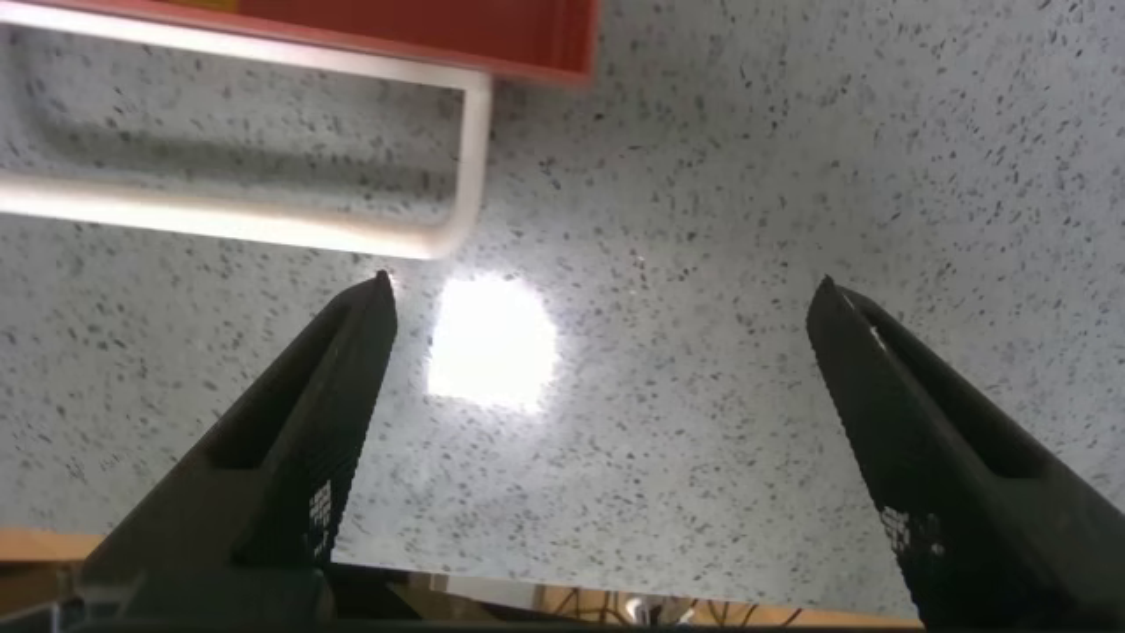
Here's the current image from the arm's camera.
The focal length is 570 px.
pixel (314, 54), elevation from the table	5.6cm
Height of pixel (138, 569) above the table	15.3cm
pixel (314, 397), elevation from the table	12.7cm
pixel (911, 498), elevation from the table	14.0cm
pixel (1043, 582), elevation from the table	16.4cm
